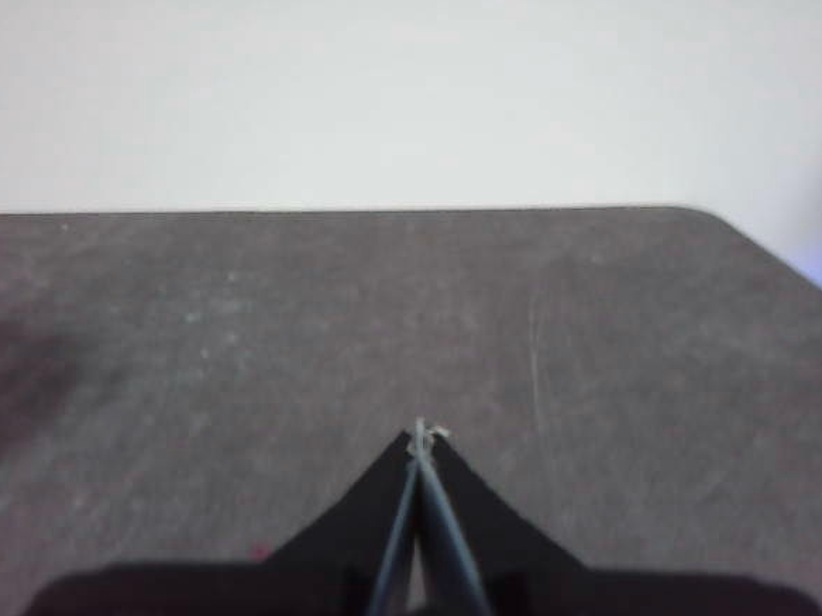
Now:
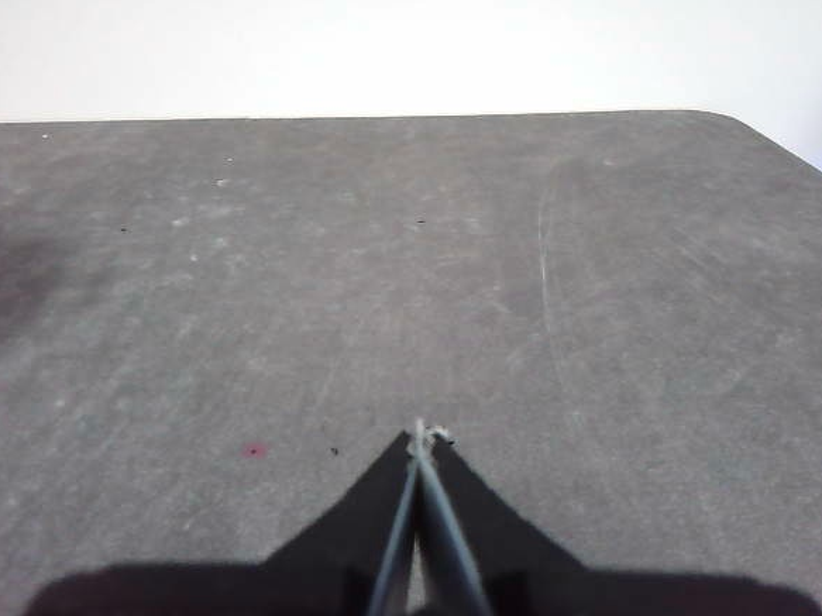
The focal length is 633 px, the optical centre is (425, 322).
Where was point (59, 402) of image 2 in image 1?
[78, 502]
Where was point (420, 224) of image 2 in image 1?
[419, 320]
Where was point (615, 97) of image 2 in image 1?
[602, 194]
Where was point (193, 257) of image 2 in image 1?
[205, 353]
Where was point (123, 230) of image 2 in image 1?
[138, 325]
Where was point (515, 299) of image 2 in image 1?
[508, 398]
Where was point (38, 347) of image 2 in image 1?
[58, 445]
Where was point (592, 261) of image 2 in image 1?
[581, 359]
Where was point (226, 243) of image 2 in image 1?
[236, 339]
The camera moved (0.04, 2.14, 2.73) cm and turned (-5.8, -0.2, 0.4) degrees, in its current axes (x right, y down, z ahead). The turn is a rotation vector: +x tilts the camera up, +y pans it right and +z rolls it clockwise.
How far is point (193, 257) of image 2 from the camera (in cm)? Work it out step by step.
Same point in image 1: (205, 353)
Lens distortion: small
With the camera's turn undone = (205, 353) rotated by (5.8, 0.2, -0.4) degrees = (207, 290)
Parallax in y = 290 - 257 = 33 px
Pixels from centre = 290 - 322 = -32 px
Depth = (focal length · move down - pixels from centre · move ahead) / parallax = (633 · 2.14 - (-32) · 2.73) / 33 = (1354.62 - (-87.36)) / 33 = 1441.98 / 33 = 43.7 cm
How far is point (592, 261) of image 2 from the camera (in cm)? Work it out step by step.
Same point in image 1: (581, 359)
Lens distortion: small
With the camera's turn undone = (581, 359) rotated by (5.8, 0.2, -0.4) degrees = (583, 294)
Parallax in y = 294 - 261 = 33 px
Pixels from centre = 294 - 322 = -28 px
Depth = (focal length · move down - pixels from centre · move ahead) / parallax = (633 · 2.14 - (-28) · 2.73) / 33 = (1354.62 - (-76.44)) / 33 = 1431.06 / 33 = 43.4 cm
